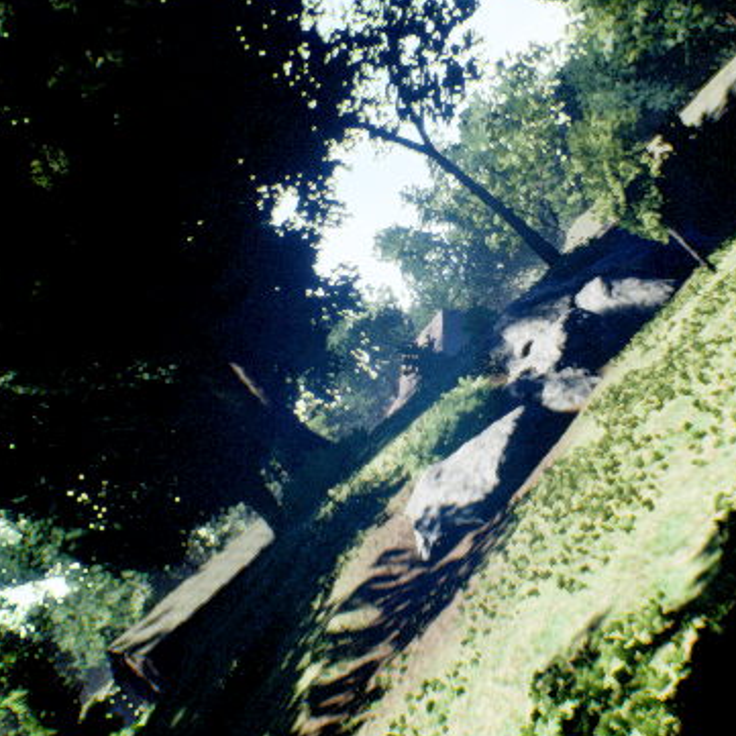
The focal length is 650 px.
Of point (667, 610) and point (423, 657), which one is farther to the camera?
point (423, 657)

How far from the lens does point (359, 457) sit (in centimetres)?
2199

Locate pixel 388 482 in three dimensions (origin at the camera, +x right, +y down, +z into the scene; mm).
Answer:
(589, 2773, 16851)

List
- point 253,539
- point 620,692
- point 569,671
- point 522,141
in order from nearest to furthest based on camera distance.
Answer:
1. point 620,692
2. point 569,671
3. point 253,539
4. point 522,141

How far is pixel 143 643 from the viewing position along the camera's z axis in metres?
47.5

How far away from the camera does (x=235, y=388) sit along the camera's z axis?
31.9 metres

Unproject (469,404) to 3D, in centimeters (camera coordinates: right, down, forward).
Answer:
(248, 83, 1560)

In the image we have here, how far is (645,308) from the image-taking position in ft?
57.0

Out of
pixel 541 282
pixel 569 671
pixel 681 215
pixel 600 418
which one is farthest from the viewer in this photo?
pixel 541 282

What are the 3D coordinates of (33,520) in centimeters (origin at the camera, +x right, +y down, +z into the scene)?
(-2021, 902, 4422)

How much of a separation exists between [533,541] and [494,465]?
444cm

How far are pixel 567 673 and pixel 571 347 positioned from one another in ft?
41.2

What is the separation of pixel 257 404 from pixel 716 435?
26728mm

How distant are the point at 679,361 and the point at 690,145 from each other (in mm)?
23717

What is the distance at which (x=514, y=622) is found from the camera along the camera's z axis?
7101 mm

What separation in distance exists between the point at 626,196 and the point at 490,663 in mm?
11646

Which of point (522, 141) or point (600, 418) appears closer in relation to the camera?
point (600, 418)

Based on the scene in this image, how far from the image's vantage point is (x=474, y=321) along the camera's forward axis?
2512cm

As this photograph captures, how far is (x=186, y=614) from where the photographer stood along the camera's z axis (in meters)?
47.8

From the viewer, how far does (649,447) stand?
802 centimetres

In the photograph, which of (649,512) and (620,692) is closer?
(620,692)

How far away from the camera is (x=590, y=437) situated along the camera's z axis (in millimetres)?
11337

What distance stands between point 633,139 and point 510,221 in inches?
539
